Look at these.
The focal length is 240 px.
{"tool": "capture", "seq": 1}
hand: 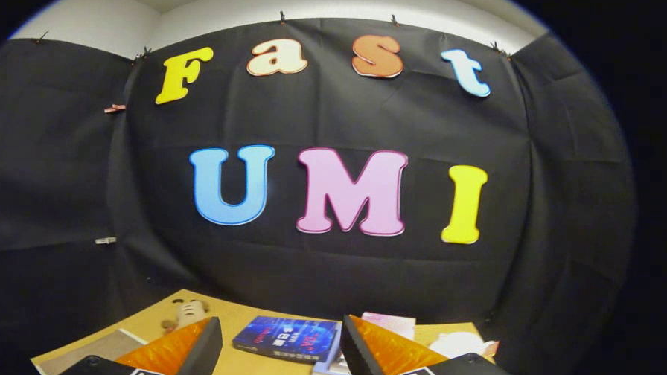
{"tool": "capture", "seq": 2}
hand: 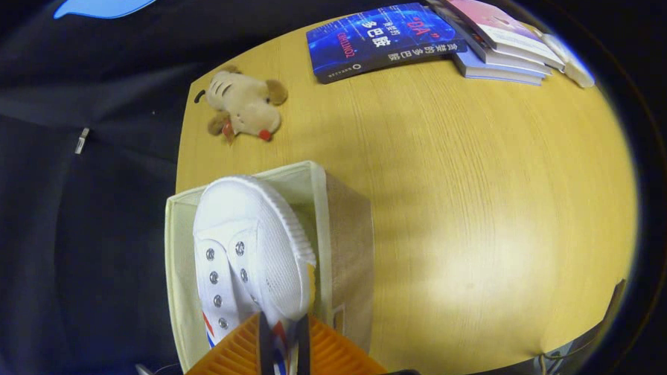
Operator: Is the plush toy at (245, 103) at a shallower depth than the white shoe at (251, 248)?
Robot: no
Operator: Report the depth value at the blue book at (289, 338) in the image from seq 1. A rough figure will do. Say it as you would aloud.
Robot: fifty centimetres
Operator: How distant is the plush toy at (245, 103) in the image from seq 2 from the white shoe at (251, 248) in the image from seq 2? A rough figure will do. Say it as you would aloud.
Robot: thirty-seven centimetres
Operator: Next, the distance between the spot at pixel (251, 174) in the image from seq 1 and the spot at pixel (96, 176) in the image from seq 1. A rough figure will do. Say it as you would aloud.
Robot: eighty-three centimetres
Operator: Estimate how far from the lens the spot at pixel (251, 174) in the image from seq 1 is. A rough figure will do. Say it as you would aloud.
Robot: eighty-six centimetres
